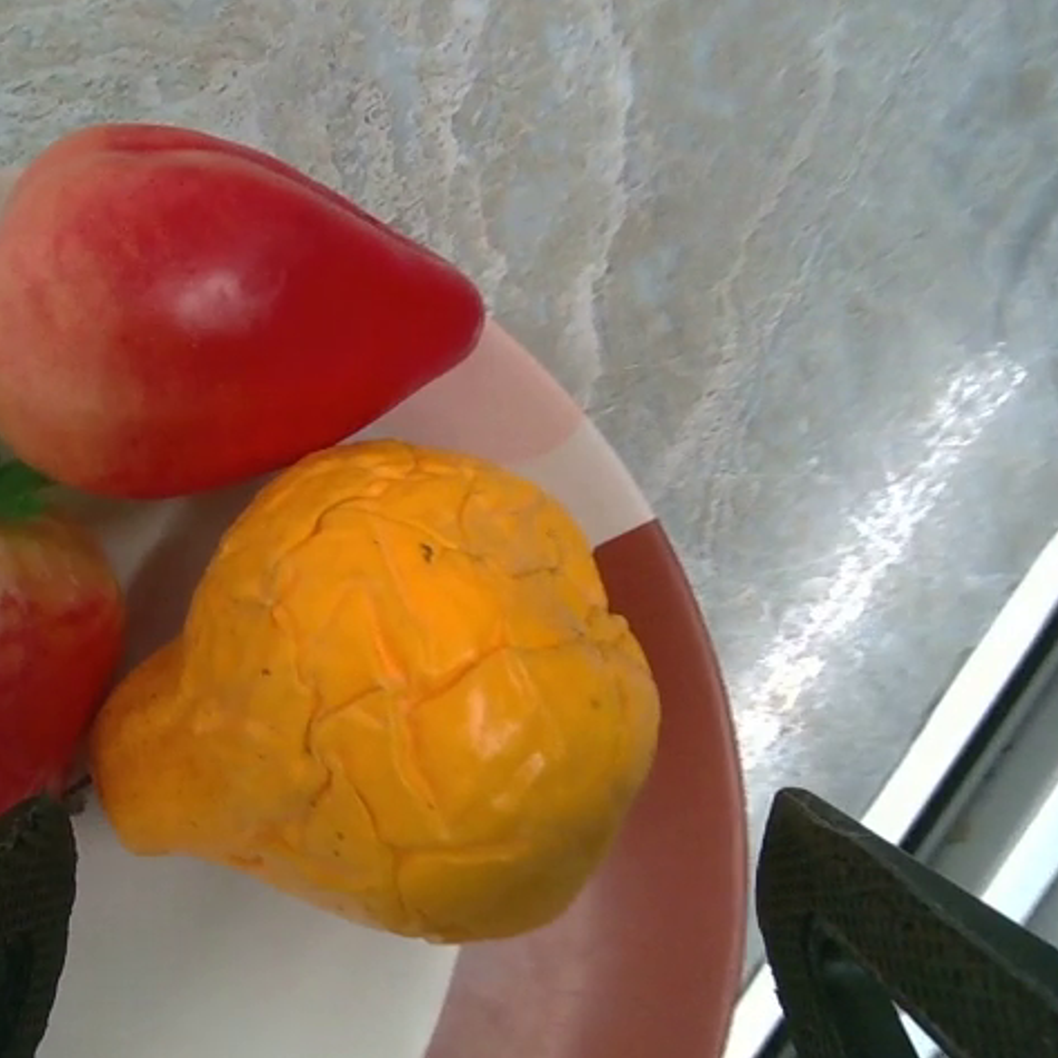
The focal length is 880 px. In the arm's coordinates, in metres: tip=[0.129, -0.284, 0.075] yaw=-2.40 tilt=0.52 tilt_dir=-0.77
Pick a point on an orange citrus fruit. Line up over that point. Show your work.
Orange citrus fruit: pixel (385, 694)
Where the gripper would land: (416, 837)
Gap right in the picture ≈ -0.004 m
Gap up in the picture ≈ 0.017 m
Picture right, in the arm's axes = (cos(yaw), sin(yaw)) = (cos(-2.40), sin(-2.40)) = (-0.737, -0.675)
Picture up, in the arm's axes = (-sin(yaw), cos(yaw)) = (0.675, -0.737)
Move = gap right × picture right + gap up × picture up = -0.004 × (-0.737, -0.675) + 0.017 × (0.675, -0.737) = (0.014, -0.010) m
Goal = tip + move = (0.129, -0.284) + (0.014, -0.010) = (0.143, -0.294) m
Distance to move = √(0.014² + (-0.010)²) = 0.017 m
Lined up before moving (within 0.02 m)? 0.017 < 0.02, so yes
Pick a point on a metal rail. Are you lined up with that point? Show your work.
Metal rail: pixel (1036, 714)
Where the gripper would land: (416, 837)
Gap right in the picture ≈ 0.110 m
Gap up in the picture ≈ 0.003 m
Picture right, in the arm's axes = (cos(yaw), sin(yaw)) = (cos(-2.40), sin(-2.40)) = (-0.737, -0.675)
Picture up, in the arm's axes = (-sin(yaw), cos(yaw)) = (0.675, -0.737)
Move = gap right × picture right + gap up × picture up = 0.110 × (-0.737, -0.675) + 0.003 × (0.675, -0.737) = (-0.079, -0.076) m
Goal = tip + move = (0.129, -0.284) + (-0.079, -0.076) = (0.050, -0.360) m
Distance to move = √((-0.079)² + (-0.076)²) = 0.110 m
Lined up (within 0.02 m)? 0.110 ≥ 0.02, so no
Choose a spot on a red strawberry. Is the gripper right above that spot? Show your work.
Red strawberry: pixel (197, 300)
Where the gripper would land: (416, 837)
Gap right in the picture ≈ -0.027 m
Gap up in the picture ≈ 0.064 m
Picture right, in the arm's axes = (cos(yaw), sin(yaw)) = (cos(-2.40), sin(-2.40)) = (-0.737, -0.675)
Picture up, in the arm's axes = (-sin(yaw), cos(yaw)) = (0.675, -0.737)
Move = gap right × picture right + gap up × picture up = -0.027 × (-0.737, -0.675) + 0.064 × (0.675, -0.737) = (0.063, -0.029) m
Goal = tip + move = (0.129, -0.284) + (0.063, -0.029) = (0.192, -0.313) m
Distance to move = √(0.063² + (-0.029)²) = 0.069 m
Lined up (within 0.02 m)? 0.069 ≥ 0.02, so no
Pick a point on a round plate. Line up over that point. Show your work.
Round plate: pixel (676, 737)
Where the gripper would land: (416, 837)
Gap right in the picture ≈ 0.045 m
Gap up in the picture ≈ 0.000 m
Picture right, in the arm's axes = (cos(yaw), sin(yaw)) = (cos(-2.40), sin(-2.40)) = (-0.737, -0.675)
Picture up, in the arm's axes = (-sin(yaw), cos(yaw)) = (0.675, -0.737)
Move = gap right × picture right + gap up × picture up = 0.045 × (-0.737, -0.675) + 0.000 × (0.675, -0.737) = (-0.033, -0.030) m
Goal = tip + move = (0.129, -0.284) + (-0.033, -0.030) = (0.096, -0.314) m
Distance to move = √((-0.033)² + (-0.030)²) = 0.045 m
Lined up before moving (within 0.02 m)? 0.045 ≥ 0.02, so no
